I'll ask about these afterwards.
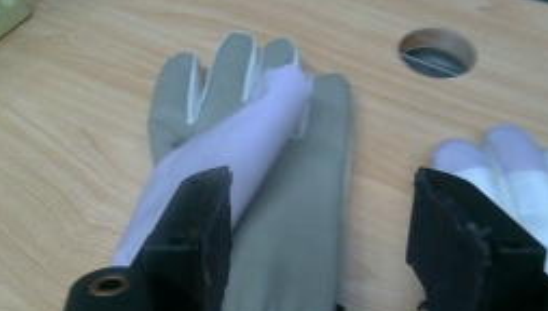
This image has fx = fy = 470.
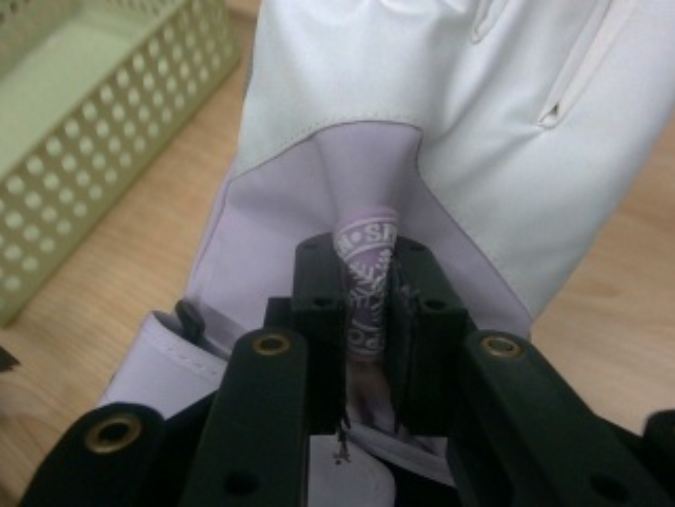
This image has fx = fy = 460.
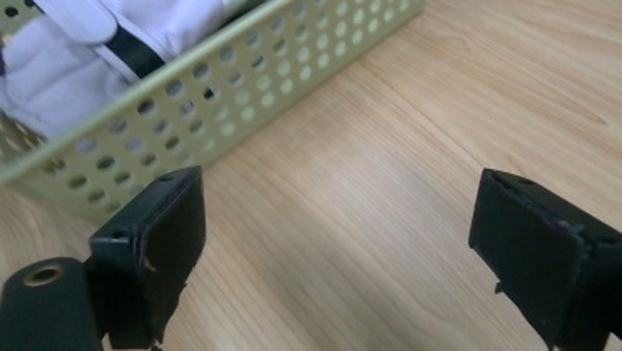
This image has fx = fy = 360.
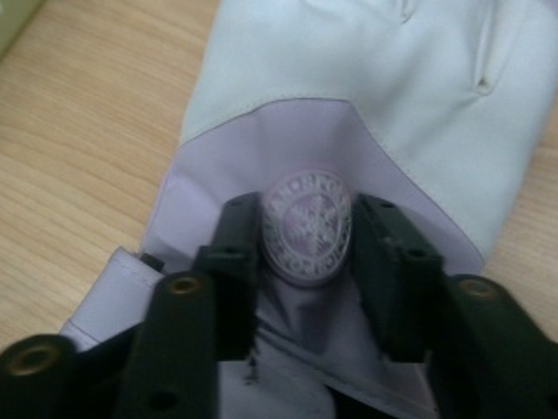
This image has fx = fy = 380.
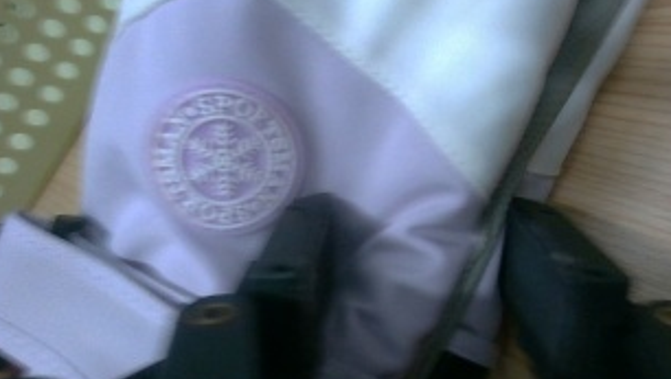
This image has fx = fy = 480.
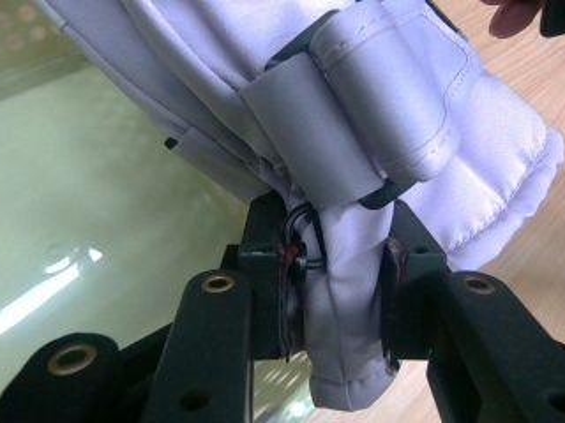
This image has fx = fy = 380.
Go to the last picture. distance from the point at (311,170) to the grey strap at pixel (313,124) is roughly 1 centimetre
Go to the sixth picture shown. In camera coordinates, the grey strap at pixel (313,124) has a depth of 7 centimetres.
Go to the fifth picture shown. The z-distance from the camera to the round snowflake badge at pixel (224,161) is 10 centimetres.
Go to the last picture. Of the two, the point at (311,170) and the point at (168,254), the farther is the point at (168,254).
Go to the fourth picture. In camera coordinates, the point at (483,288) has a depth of 7 centimetres.
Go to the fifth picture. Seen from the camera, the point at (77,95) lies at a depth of 28 centimetres.
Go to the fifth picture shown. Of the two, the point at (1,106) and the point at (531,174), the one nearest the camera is the point at (531,174).
